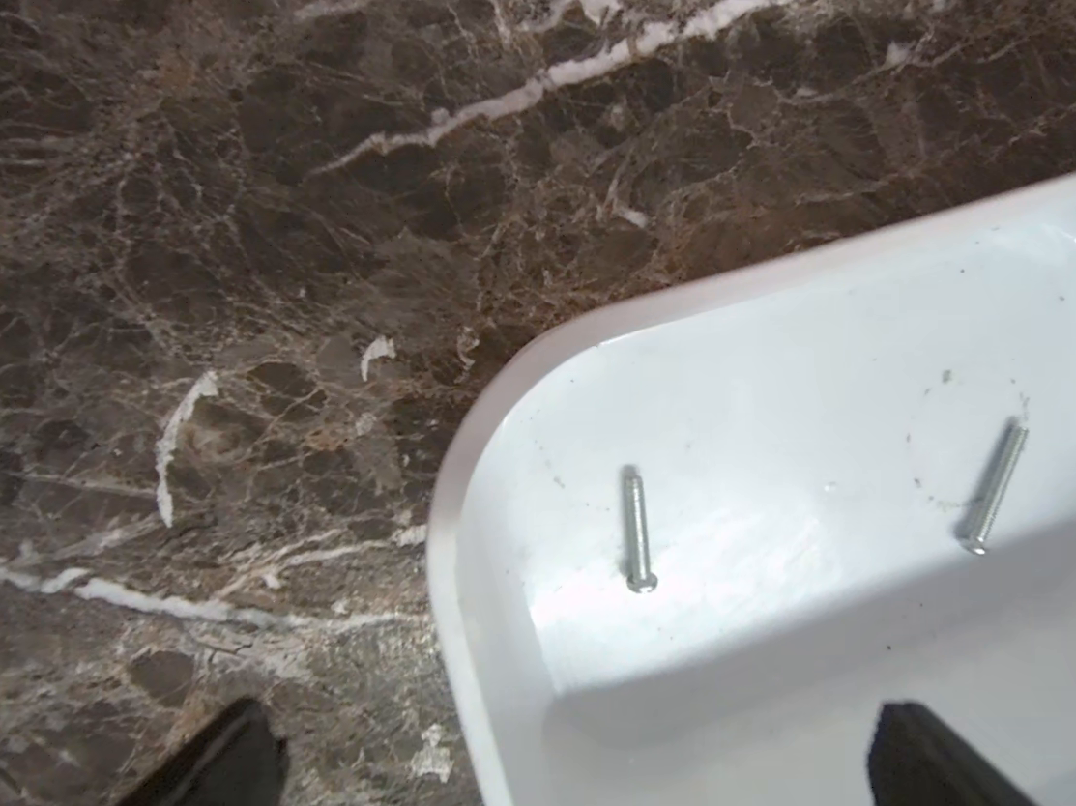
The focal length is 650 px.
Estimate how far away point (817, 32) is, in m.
0.191
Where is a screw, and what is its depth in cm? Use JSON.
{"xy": [974, 532], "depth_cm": 22.8}
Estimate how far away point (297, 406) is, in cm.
17.8
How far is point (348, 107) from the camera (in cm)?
16.9
